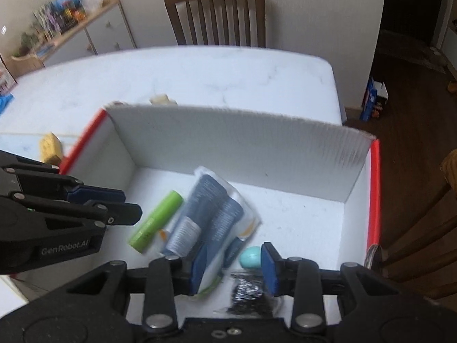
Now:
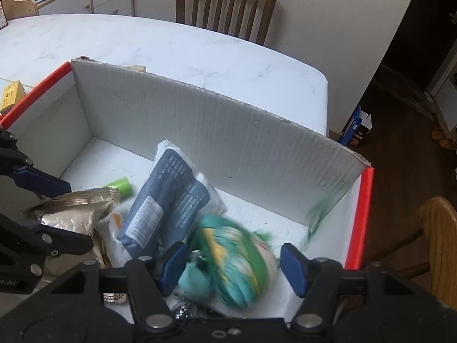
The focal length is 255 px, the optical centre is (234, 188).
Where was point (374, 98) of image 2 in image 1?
[384, 65]
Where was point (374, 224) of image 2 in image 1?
[413, 189]
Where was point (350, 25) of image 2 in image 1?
[340, 2]
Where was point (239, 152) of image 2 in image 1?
[268, 153]
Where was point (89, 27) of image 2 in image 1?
[101, 69]
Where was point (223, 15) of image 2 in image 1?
[219, 25]
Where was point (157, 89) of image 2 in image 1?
[188, 117]
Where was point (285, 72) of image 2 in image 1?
[291, 69]
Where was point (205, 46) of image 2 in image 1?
[213, 63]
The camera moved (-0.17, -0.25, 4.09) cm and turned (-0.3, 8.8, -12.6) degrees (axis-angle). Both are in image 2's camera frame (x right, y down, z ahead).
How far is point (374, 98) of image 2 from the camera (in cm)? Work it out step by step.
Same point in image 1: (384, 65)
Lens distortion: too large to triangulate
Depth ≈ 181.0 cm
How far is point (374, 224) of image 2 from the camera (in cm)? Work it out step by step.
Same point in image 1: (413, 189)
Lens distortion: too large to triangulate
Depth ≈ 115.6 cm
